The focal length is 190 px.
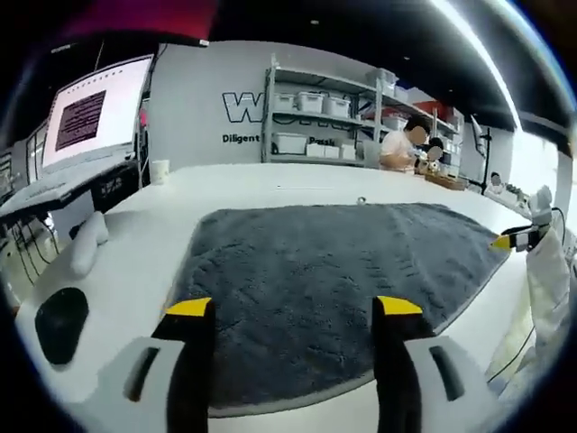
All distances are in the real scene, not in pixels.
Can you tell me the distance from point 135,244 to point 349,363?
0.304m

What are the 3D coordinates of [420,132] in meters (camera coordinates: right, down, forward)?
(1.113, -0.720, 1.255)

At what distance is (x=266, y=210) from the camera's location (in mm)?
359

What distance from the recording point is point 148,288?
5.71 inches

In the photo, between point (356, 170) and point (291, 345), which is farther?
point (356, 170)

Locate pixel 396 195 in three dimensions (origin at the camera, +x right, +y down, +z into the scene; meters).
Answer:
(0.353, -0.069, 0.575)

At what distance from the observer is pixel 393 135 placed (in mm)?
1396

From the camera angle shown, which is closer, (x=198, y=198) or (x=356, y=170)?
(x=198, y=198)

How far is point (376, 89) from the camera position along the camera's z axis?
6.925ft

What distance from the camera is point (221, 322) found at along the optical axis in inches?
4.98

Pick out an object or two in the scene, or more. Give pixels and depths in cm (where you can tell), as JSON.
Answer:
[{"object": "pale sleeve", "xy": [546, 280]}, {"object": "white rolled cloth", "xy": [86, 244]}, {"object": "grey shaggy towel", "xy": [334, 280], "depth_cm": 18.4}, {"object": "white counter", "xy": [270, 185], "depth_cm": 56.7}, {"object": "wall screen", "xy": [95, 114]}, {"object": "black computer mouse", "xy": [59, 320]}]

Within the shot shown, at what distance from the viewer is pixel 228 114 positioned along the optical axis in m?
2.351

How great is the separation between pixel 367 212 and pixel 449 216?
0.281 metres

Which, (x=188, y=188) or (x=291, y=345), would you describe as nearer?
(x=291, y=345)

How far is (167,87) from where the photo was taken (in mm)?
1811

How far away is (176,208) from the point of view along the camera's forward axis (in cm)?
35.3

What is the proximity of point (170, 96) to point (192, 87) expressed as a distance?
341mm

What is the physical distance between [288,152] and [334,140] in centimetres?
99.7
